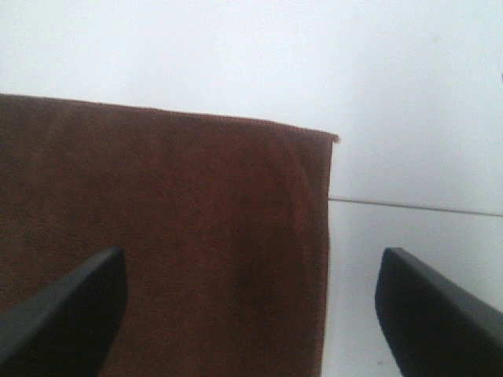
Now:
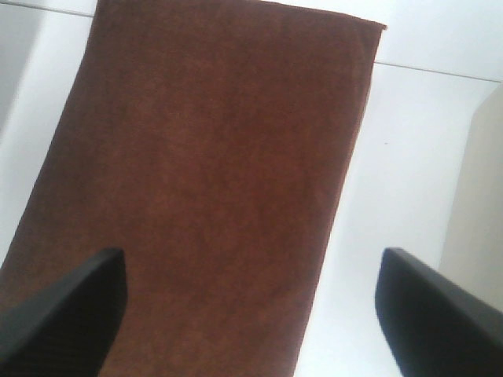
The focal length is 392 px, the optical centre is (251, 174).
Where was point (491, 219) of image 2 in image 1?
out of view
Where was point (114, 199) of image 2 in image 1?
out of view
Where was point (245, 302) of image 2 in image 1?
out of view
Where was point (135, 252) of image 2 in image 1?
out of view
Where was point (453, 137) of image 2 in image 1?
out of view
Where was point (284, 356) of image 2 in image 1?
out of view
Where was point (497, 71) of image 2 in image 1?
out of view
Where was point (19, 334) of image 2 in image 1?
on the gripper
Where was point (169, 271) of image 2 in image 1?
out of view
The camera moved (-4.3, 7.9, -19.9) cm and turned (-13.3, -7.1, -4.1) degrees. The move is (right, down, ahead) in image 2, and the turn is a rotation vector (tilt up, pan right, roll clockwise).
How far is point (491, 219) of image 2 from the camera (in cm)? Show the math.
Same point in image 1: out of view, so can't triangulate
Estimated depth ≈ 38.5 cm
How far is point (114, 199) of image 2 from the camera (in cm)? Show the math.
Same point in image 1: out of view, so can't triangulate
Estimated depth ≈ 43.8 cm
